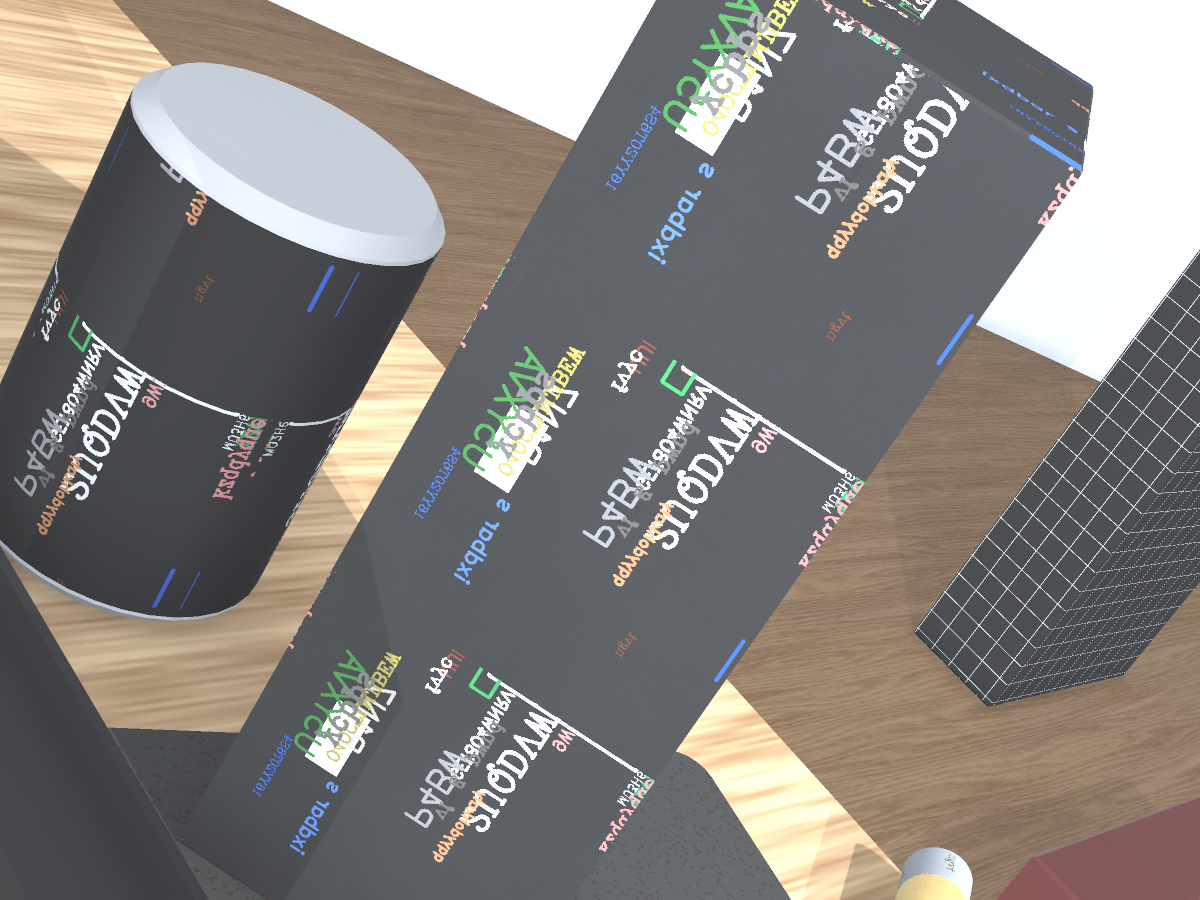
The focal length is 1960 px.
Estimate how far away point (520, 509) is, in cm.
34.9
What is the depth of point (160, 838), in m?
0.37
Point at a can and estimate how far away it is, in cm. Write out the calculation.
Pixel: (203, 340)
Edge pixels: (72, 598), (321, 99)
Apparent size = √((321 − 72)² + (598 − 99)²) = 558 px
Real size ≈ 12.7 cm
Depth = focal length × real size ÷ apparent size = 1960 × 12.7 ÷ 558 = 44.6 cm
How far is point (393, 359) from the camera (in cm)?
62.1
